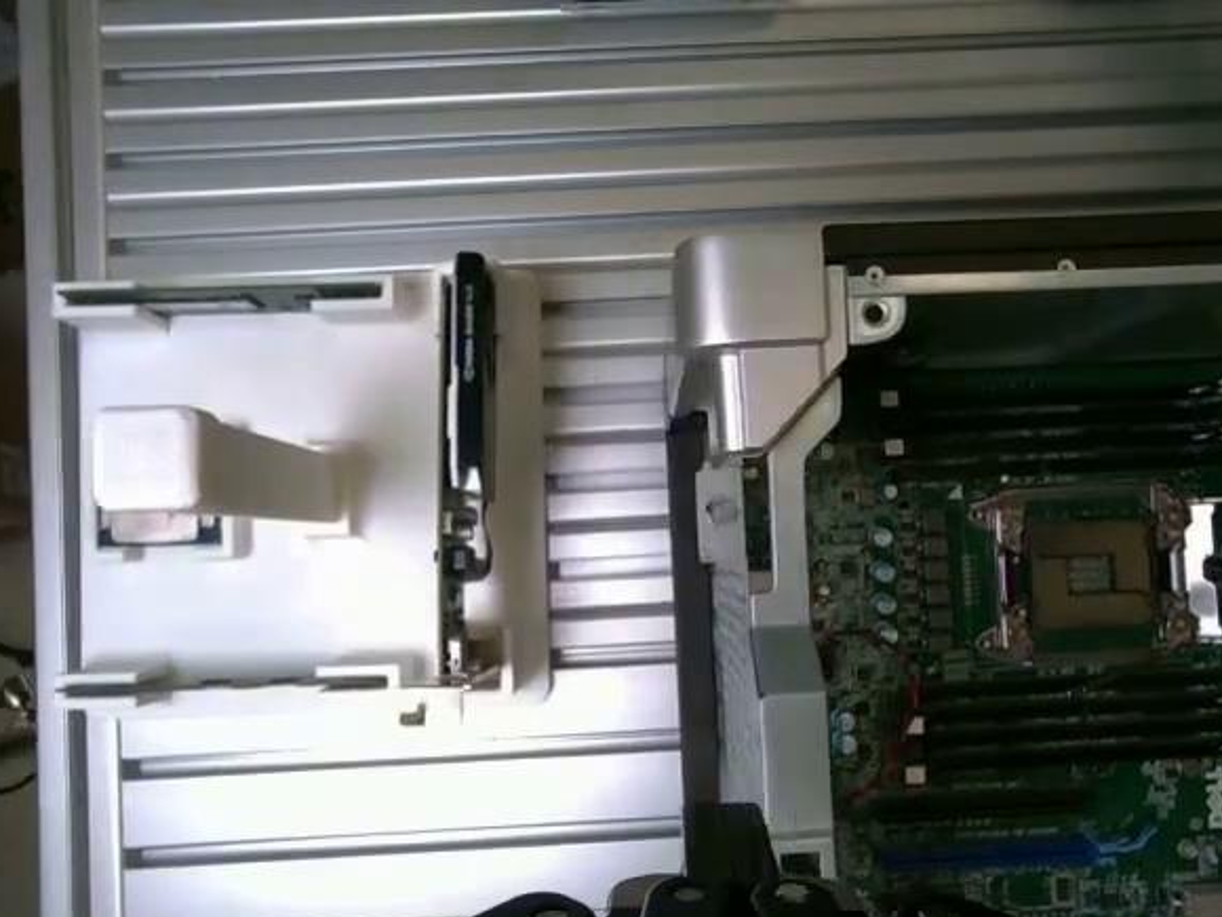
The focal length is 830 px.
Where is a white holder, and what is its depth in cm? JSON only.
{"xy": [264, 485], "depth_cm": 28.6}
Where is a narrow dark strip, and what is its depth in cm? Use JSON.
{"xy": [468, 420], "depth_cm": 30.0}
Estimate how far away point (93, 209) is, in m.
0.383
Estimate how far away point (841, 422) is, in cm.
36.5
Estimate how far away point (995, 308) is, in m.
0.233
